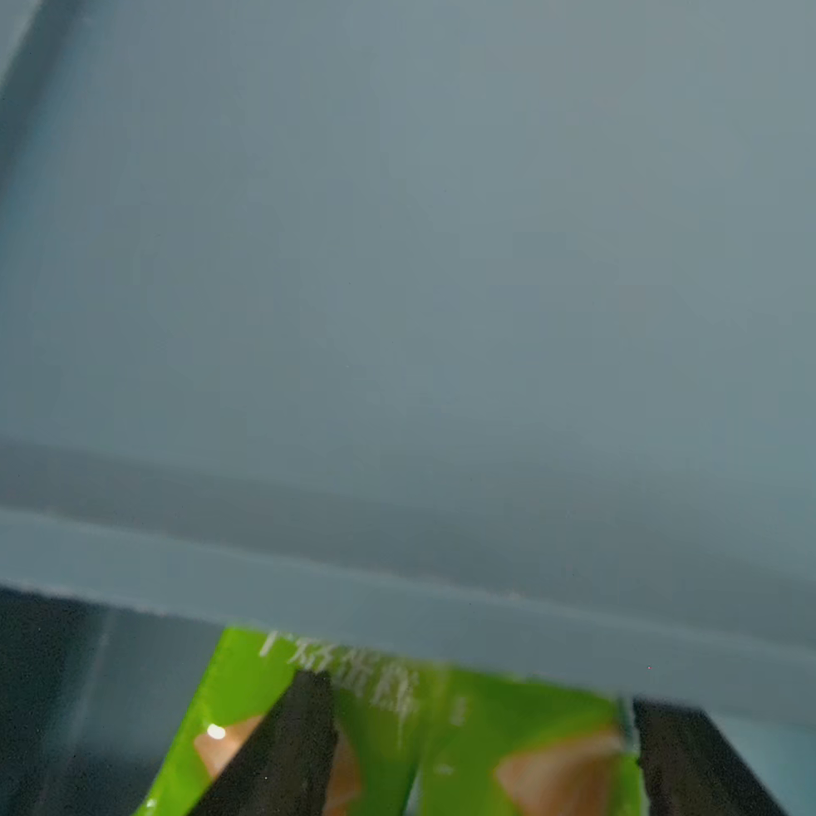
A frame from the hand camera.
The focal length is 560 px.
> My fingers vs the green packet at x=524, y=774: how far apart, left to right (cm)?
1.3 to the right
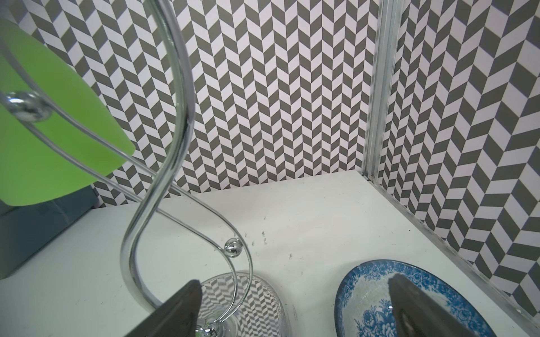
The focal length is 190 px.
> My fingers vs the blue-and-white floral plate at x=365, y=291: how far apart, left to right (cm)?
9.4 to the right
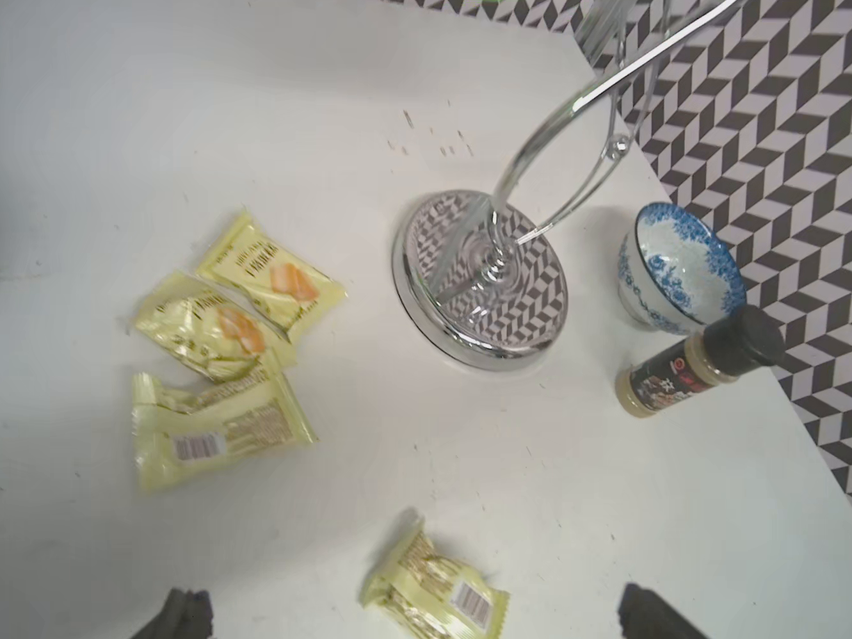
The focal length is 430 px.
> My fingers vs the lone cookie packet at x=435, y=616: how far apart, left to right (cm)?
2.5 to the right
